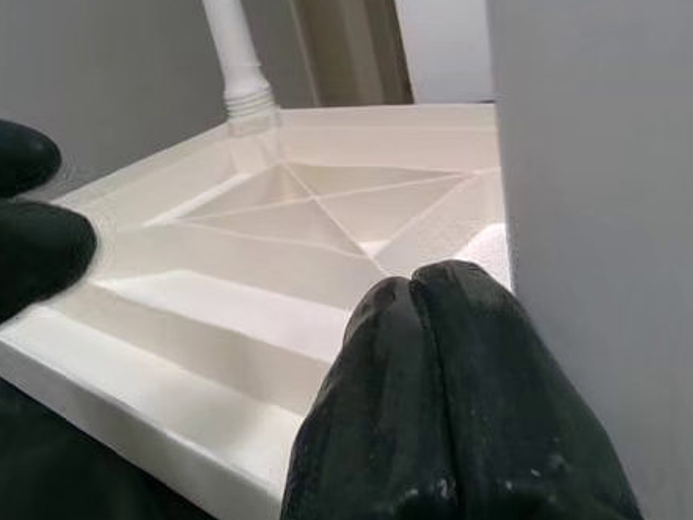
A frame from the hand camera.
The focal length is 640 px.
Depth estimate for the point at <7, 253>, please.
11.2 centimeters from the camera.
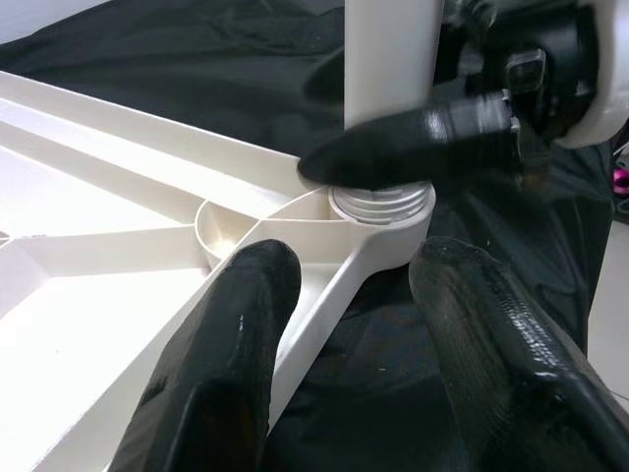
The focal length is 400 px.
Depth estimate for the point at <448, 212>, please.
25.0 centimeters from the camera.
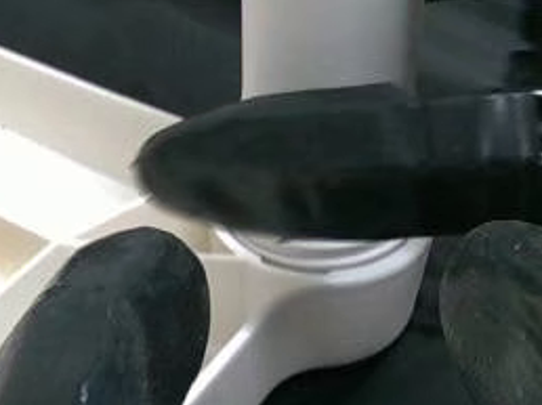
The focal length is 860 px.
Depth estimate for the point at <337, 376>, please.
22.3 centimeters from the camera.
